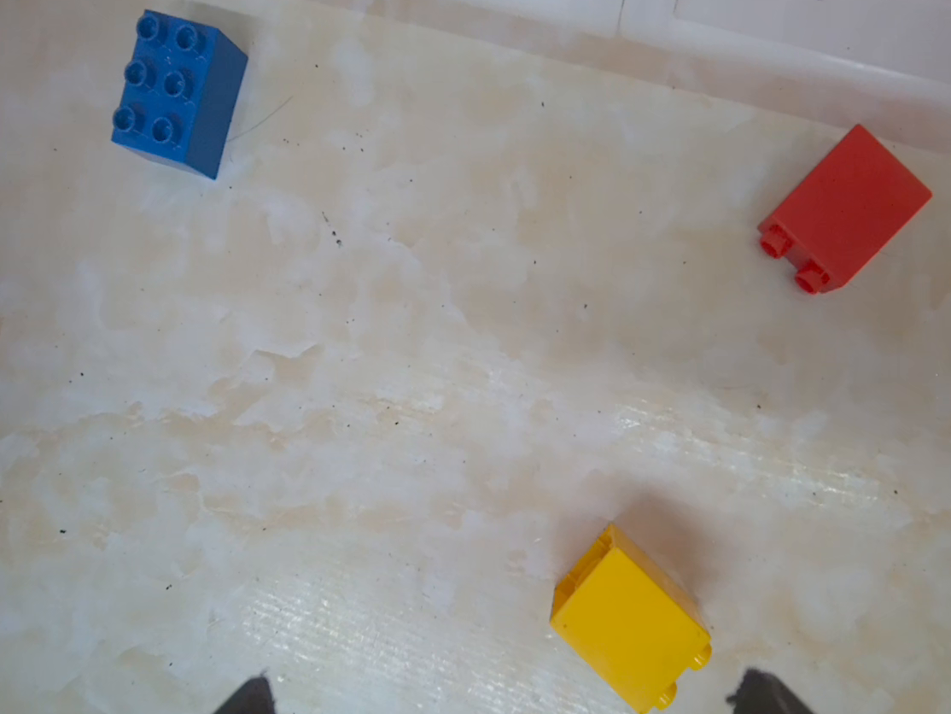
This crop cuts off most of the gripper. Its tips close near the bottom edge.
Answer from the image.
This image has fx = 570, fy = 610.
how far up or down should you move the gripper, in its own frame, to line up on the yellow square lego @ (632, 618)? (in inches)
2 in down
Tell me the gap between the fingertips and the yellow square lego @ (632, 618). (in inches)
Approx. 4 in
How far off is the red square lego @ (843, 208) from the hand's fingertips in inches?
Approx. 7 in
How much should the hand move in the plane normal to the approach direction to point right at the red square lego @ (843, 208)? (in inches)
4 in right, 2 in up
